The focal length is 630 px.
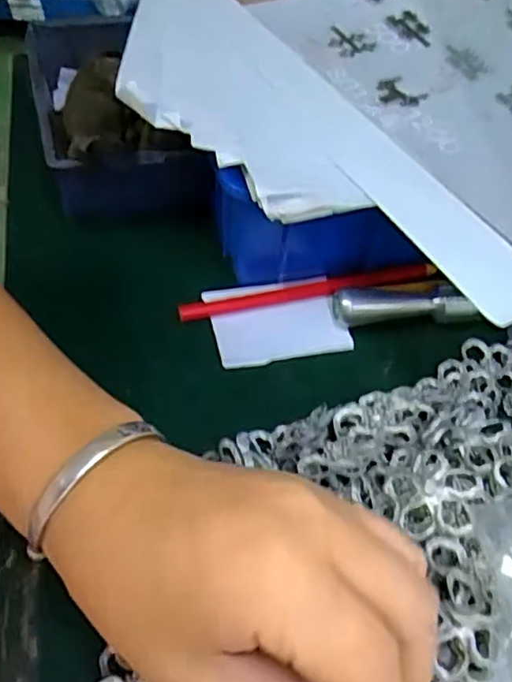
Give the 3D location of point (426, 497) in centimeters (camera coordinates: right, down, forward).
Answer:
(6.6, 6.1, 24.2)

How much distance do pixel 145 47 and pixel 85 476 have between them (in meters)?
0.215

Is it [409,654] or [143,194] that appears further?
[143,194]

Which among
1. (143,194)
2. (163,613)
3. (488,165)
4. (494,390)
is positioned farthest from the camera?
(143,194)

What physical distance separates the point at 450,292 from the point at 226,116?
0.155 m

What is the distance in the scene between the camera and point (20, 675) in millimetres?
249

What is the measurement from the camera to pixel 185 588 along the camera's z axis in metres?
0.160

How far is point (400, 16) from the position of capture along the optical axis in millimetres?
362

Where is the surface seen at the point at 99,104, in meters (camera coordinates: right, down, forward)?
(-0.090, -0.136, 0.371)

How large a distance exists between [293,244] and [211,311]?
62 millimetres

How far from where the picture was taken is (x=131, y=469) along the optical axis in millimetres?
192

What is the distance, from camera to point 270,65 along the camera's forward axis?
13.60 inches

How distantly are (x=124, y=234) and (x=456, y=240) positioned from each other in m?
0.204

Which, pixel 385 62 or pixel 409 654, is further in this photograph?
pixel 385 62

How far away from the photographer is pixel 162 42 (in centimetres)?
31.8

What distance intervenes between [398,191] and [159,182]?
145 mm

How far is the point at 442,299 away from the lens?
1.164 ft

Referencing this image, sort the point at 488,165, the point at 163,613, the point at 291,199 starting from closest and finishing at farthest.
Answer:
the point at 163,613 → the point at 291,199 → the point at 488,165

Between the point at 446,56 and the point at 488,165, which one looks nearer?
the point at 488,165

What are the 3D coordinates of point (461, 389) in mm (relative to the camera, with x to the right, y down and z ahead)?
(109, 26, 332)

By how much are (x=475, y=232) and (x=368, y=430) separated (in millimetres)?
100

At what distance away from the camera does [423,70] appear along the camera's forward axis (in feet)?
1.119

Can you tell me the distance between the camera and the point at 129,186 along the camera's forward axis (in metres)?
0.367
